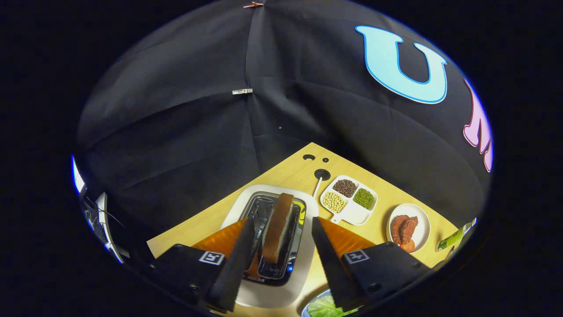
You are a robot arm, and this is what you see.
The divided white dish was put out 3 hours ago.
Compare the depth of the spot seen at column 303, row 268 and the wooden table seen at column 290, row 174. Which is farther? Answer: The wooden table.
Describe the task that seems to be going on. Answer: A gripper seems to be handling a brown slab-shaped item over a white tray-like object.
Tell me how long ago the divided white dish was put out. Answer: 3 hours ago
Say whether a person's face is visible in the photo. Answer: No, there isn't one.
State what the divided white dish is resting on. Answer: The light wooden table
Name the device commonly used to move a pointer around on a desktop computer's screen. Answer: A mouse
